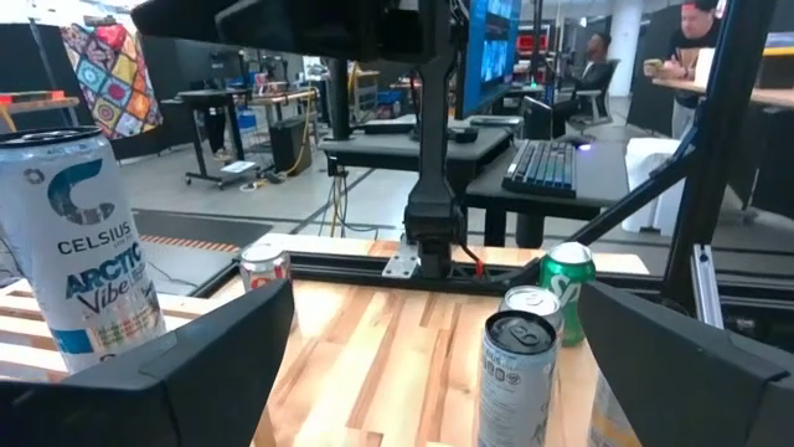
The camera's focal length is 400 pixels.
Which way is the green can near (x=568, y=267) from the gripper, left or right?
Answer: right
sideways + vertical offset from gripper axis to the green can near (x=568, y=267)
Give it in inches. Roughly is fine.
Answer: right: 7, then down: 6
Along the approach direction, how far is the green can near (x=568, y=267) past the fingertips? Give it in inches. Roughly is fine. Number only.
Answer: 13
